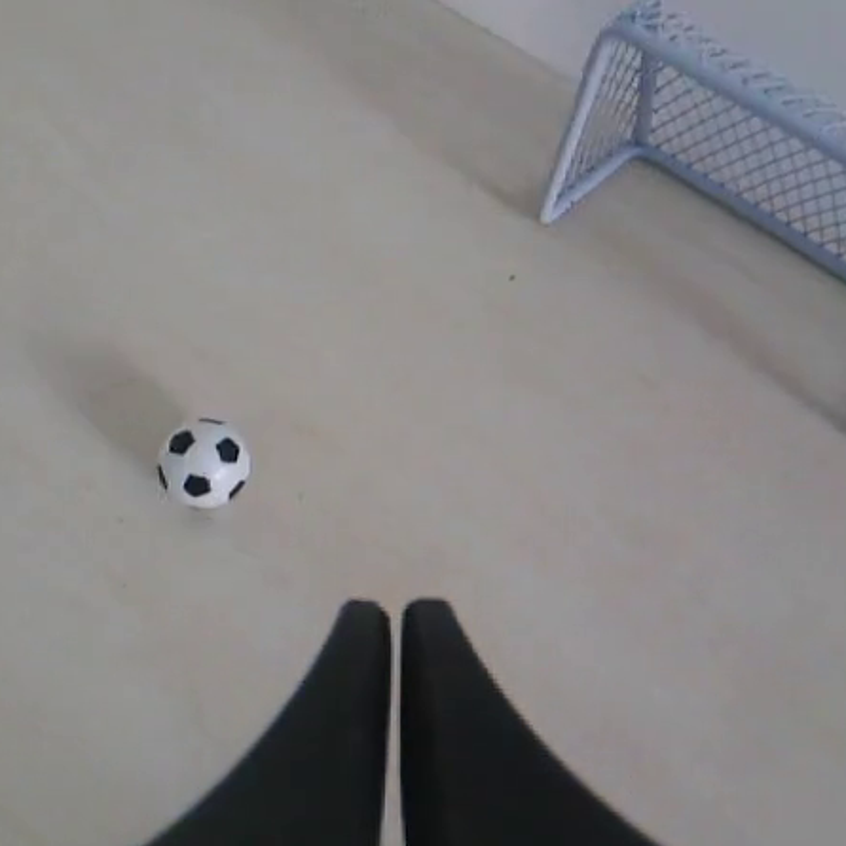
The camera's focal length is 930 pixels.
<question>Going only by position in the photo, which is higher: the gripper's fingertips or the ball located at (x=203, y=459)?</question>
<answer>The ball located at (x=203, y=459).</answer>
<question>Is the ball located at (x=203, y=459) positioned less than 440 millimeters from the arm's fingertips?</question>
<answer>Yes.</answer>
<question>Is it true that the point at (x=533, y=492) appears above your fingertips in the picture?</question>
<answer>Yes.</answer>
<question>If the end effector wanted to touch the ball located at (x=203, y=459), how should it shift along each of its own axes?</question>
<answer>74 millimeters to the left; 67 millimeters down; 223 millimeters forward.</answer>
